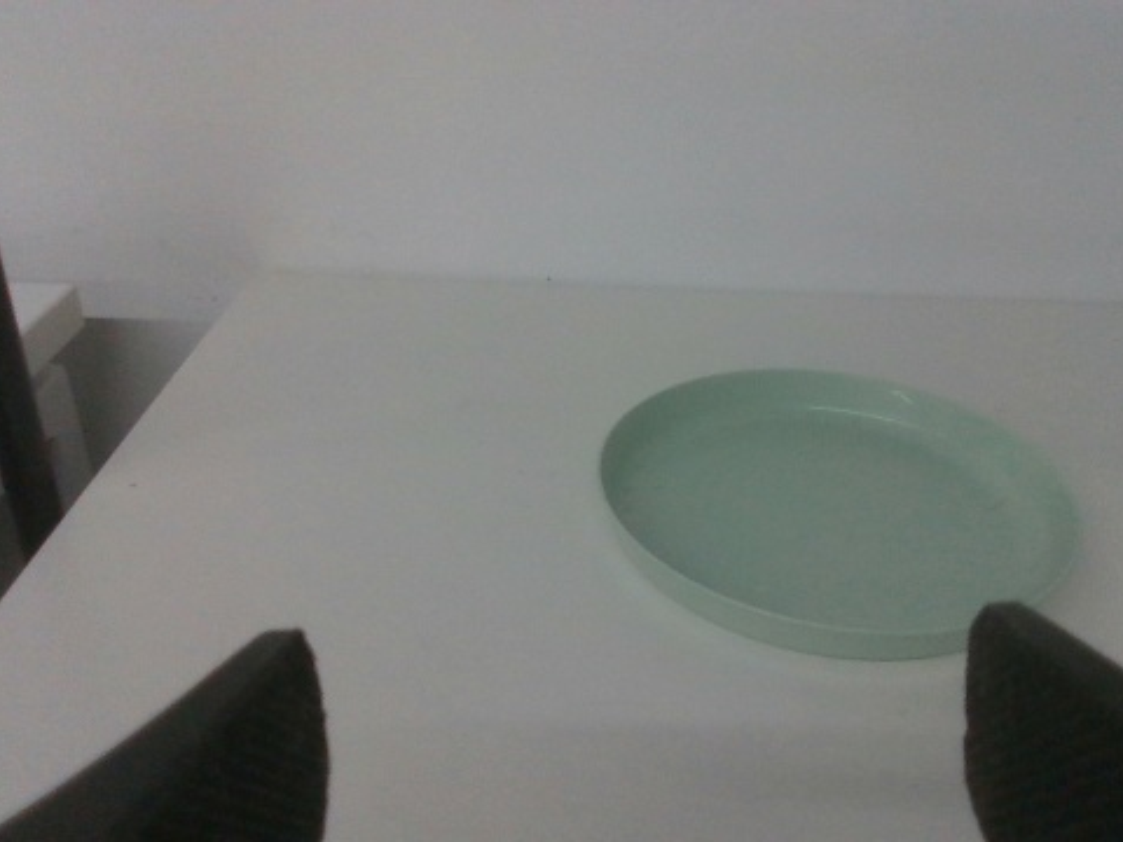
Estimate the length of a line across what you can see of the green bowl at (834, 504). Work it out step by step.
Physical span ≈ 18.0 cm
Edges: (600, 472), (1070, 558)
Span in pixels = √((1070 - 600)² + (558 - 472)²) = 478 px
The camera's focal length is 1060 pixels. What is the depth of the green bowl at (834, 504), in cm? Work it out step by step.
Distance from the camera = focal length × physical span / span in pixels = 1060 × 18.0 / 478 = 39.9 cm
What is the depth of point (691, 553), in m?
0.398
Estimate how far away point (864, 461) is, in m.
0.460
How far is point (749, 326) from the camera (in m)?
0.592
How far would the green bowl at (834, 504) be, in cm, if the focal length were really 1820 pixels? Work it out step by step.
Distance from the camera = focal length × physical span / span in pixels = 1820 × 18.0 / 478 = 68.5 cm
